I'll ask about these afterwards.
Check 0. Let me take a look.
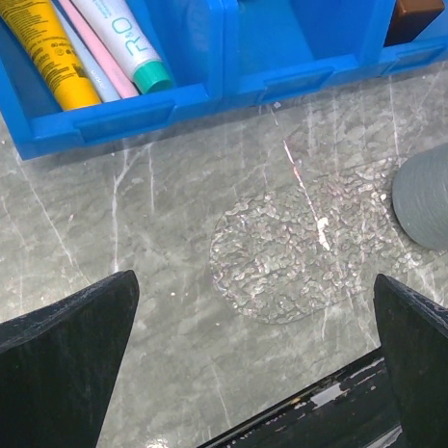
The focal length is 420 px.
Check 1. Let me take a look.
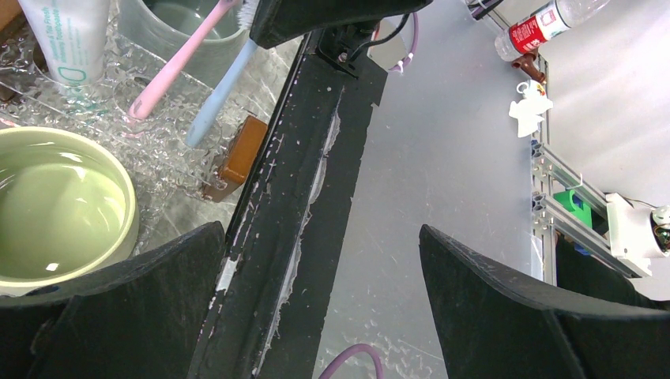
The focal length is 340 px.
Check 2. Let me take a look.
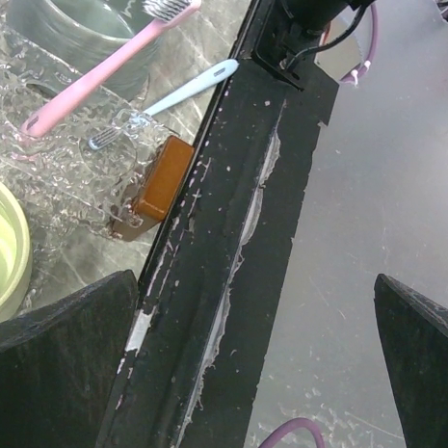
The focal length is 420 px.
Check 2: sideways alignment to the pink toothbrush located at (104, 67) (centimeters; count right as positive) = -8
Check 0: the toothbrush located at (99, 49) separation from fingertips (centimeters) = 29
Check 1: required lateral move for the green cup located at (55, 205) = left
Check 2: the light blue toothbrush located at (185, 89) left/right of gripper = left
